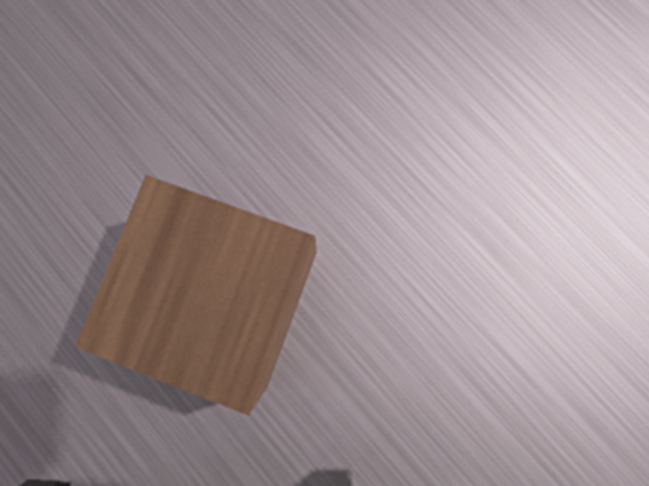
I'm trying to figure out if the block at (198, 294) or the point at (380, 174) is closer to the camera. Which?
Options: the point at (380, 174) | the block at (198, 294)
the block at (198, 294)
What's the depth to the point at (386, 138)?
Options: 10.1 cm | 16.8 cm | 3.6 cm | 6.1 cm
16.8 cm
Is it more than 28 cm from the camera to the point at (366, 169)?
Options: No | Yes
No
